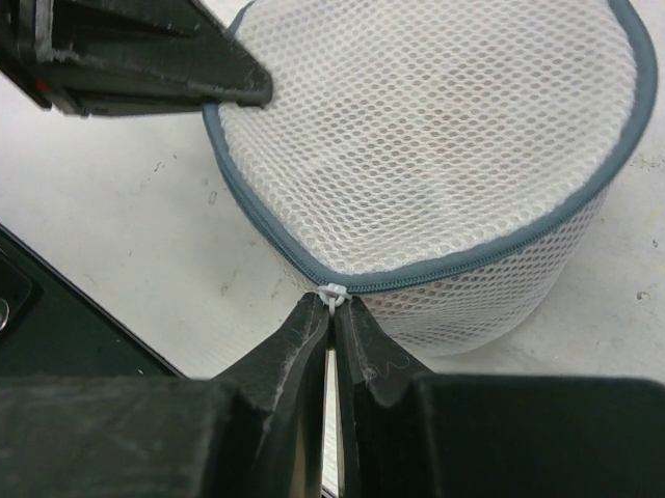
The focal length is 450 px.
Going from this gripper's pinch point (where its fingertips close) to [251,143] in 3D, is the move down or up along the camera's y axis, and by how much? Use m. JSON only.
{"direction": "up", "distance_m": 0.059}

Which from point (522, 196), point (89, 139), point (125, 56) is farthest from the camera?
point (89, 139)

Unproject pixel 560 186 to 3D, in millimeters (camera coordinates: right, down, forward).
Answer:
(73, -20, 142)

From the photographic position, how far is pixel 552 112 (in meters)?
0.151

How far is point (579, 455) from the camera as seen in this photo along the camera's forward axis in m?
0.030

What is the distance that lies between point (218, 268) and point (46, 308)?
0.467 feet

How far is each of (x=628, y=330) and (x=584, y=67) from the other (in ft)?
0.484

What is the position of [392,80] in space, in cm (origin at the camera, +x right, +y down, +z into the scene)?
(2.3, -6.4, 16.9)

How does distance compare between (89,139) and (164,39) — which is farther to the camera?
(89,139)

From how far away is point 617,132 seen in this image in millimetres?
143

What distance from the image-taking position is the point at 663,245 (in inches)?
9.44

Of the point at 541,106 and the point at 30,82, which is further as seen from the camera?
the point at 30,82

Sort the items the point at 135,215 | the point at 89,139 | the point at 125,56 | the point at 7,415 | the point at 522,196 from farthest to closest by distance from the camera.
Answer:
the point at 89,139 → the point at 135,215 → the point at 125,56 → the point at 522,196 → the point at 7,415

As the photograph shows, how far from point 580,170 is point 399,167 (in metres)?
0.058

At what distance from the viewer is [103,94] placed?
18.5 cm

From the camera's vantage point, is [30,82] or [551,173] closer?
[551,173]

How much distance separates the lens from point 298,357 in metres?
0.090

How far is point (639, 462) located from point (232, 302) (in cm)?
28.3

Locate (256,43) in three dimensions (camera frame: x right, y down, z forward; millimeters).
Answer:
(-33, -89, 193)

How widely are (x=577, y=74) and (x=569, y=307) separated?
0.447ft

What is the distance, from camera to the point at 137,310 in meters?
0.316

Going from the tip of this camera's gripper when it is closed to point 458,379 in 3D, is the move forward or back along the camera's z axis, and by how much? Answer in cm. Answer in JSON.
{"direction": "back", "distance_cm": 11.5}

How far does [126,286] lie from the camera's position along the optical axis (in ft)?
1.069

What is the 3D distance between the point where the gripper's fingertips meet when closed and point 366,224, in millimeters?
29

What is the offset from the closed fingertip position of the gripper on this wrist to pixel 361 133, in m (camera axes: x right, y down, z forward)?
(0.011, -0.060, 0.016)

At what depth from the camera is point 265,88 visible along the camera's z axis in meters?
0.182

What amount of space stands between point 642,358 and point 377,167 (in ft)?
0.583
